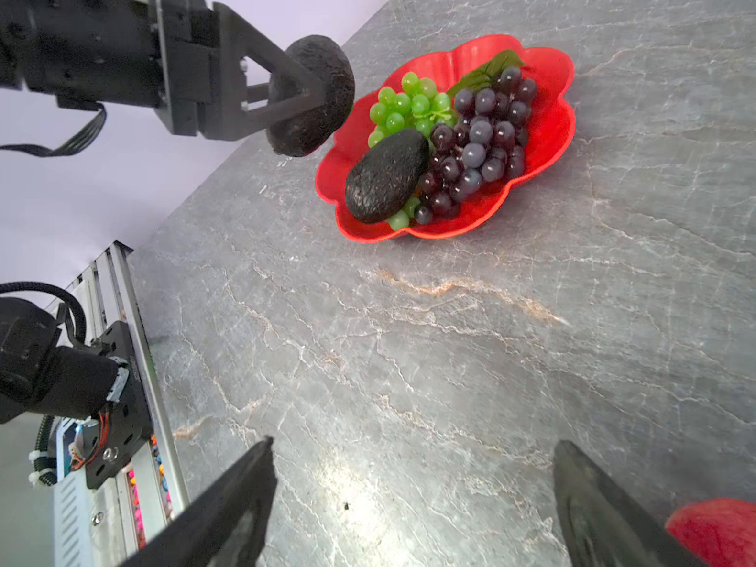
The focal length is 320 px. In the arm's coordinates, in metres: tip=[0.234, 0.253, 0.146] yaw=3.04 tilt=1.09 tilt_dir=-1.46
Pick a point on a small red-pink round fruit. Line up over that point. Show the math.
Small red-pink round fruit: pixel (743, 539)
Spot straight below the gripper: (490, 481)
Error right in the image ≈ 0.100 m
Error up in the image ≈ -0.021 m
Image right, in the arm's axes = (cos(yaw), sin(yaw)) = (cos(3.04), sin(3.04)) = (-0.995, 0.101)
Image up, in the arm's axes = (-sin(yaw), cos(yaw)) = (-0.101, -0.995)
Move = error right · image right + error up · image up = 0.100 · (-0.995, 0.101) + (-0.021) · (-0.101, -0.995) = (-0.097, 0.031) m
Goal = tip + move = (0.234, 0.253) + (-0.097, 0.031) = (0.137, 0.284) m
Length of the move = √((-0.097)² + 0.031²) = 0.102 m
Already lined up (within 0.02 m)? 0.102 ≥ 0.02, so no
